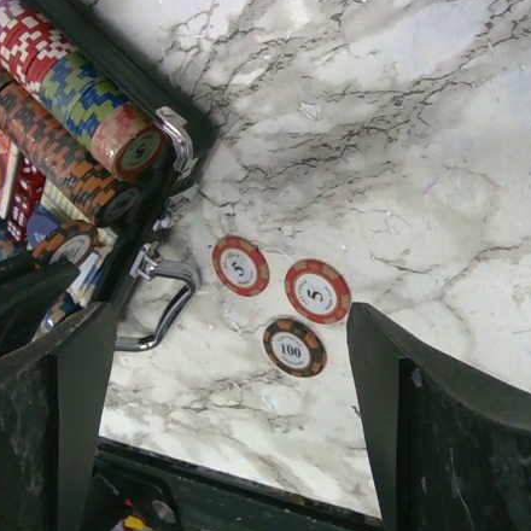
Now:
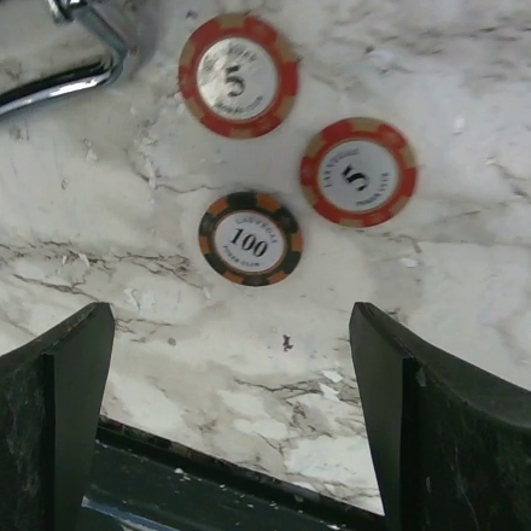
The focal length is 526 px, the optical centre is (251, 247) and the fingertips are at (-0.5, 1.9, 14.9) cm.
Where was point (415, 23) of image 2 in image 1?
[289, 208]
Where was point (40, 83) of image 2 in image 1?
[174, 299]
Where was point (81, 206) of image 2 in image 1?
[220, 355]
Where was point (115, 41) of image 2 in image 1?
[179, 276]
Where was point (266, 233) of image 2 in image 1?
[294, 342]
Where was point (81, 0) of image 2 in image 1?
[152, 269]
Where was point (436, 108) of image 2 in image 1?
[326, 242]
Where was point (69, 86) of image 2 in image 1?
[181, 297]
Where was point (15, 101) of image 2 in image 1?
[168, 312]
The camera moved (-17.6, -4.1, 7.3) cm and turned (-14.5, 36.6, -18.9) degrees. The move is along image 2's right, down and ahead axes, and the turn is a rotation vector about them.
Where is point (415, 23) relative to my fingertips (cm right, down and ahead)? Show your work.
Same point in image 1: (289, 208)
Lens distortion: small
Without the rotation = (289, 208) rotated by (14.5, -36.6, 18.9) degrees = (-45, -1)
Parallax in x = -45 − 415 = -460 px
Pixels from centre = -45 − 251 = -296 px
Depth = (focal length × move right − pixels from centre × move ahead) / parallax = (526 × (-17.6) − (-296) × 7.3) / (-460) = (-9257.6 − (-2160.8)) / (-460) = -7096.8 / (-460) = 15.4 cm
Right of the camera = (x − centre x) × depth / focal length = (415 − 251) × 15.4 / 526 = 4.8 cm
Down from the camera = (y − centre y) × depth / focal length = (23 − 247) × 15.4 / 526 = -6.6 cm
Offset = (right, down, depth) − fingertips = (4.8, -6.6, 15.4) − (-0.5, 1.9, 14.9) = (5.3, -8.5, 0.5) cm
Would closing now pinch that exact spot? no
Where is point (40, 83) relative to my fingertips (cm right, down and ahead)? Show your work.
Same point in image 1: (174, 299)
Lens distortion: small
Without the rotation = (174, 299) rotated by (14.5, -36.6, 18.9) degrees = (-267, 42)
Parallax in x = -267 − 40 = -307 px
Pixels from centre = -267 − 251 = -518 px
Depth = (focal length × move right − pixels from centre × move ahead) / parallax = (526 × (-17.6) − (-518) × 7.3) / (-307) = (-9257.6 − (-3781.4)) / (-307) = -5476.2 / (-307) = 17.8 cm
Right of the camera = (x − centre x) × depth / focal length = (40 − 251) × 17.8 / 526 = -7.1 cm
Down from the camera = (y − centre y) × depth / focal length = (83 − 247) × 17.8 / 526 = -5.5 cm
Offset = (right, down, depth) − fingertips = (-7.1, -5.5, 17.8) − (-0.5, 1.9, 14.9) = (-6.6, -7.4, 2.9) cm
Would closing now pinch that exact spot? no
